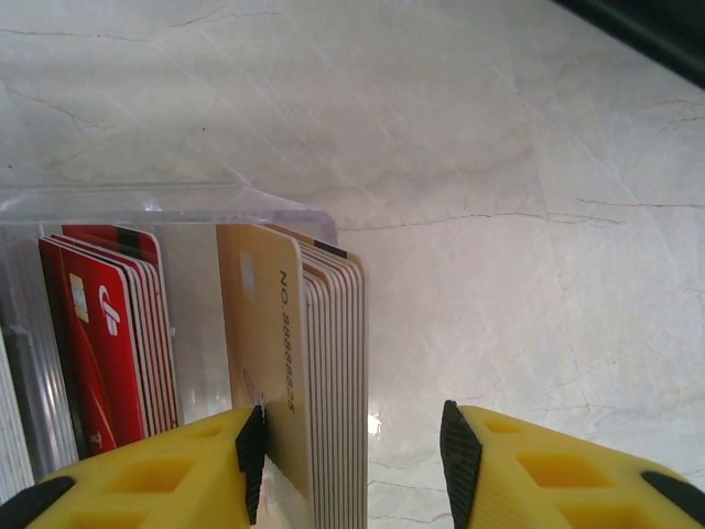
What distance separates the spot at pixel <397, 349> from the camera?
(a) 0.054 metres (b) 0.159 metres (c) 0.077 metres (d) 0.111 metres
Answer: b
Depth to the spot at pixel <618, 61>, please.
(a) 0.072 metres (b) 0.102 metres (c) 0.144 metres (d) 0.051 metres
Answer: c
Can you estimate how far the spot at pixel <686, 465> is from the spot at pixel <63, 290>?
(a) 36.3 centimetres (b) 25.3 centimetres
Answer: b
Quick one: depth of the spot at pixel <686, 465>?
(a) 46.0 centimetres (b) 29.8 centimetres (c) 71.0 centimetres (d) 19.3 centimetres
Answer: d
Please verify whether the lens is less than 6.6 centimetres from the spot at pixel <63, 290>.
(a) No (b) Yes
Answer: a
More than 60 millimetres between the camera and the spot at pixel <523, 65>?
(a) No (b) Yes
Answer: b
